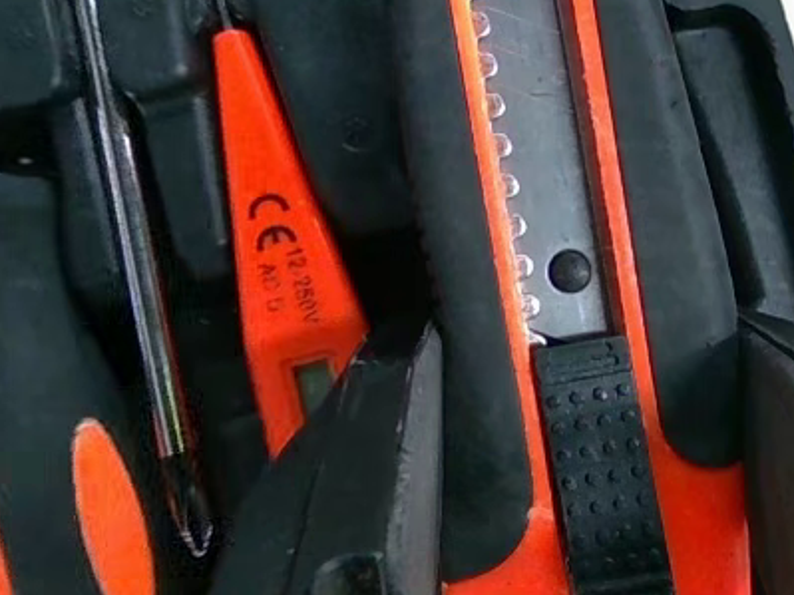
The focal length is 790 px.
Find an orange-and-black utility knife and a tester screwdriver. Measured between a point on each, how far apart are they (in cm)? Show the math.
Orange-and-black utility knife: pixel (597, 566), depth ≈ 9.4 cm
Tester screwdriver: pixel (76, 552), depth ≈ 9.8 cm
Difference across the image ≈ 6.6 cm
Depth difference = 9.8 - 9.4 = 0.4 cm
Straight-line distance = sqrt(difference across the image^2 + depth difference^2) = sqrt(6.6^2 + 0.4^2) = 6.6 cm
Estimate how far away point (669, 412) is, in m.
0.095
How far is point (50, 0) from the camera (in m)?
0.109
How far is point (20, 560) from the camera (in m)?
0.097
